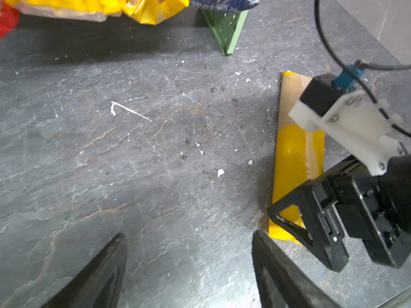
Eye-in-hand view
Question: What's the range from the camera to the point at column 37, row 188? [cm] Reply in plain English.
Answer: Looks like 18.6 cm.

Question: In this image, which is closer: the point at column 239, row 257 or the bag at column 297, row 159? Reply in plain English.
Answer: The point at column 239, row 257 sits closer.

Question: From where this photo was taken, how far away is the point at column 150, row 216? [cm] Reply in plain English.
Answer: Its depth is about 20.5 cm.

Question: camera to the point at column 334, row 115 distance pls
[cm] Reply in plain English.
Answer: Estimated at 17.5 cm.

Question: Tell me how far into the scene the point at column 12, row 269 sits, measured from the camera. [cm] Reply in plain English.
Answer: Somewhere near 15.5 cm.

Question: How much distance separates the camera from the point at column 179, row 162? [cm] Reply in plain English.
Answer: It's about 24.2 cm away.

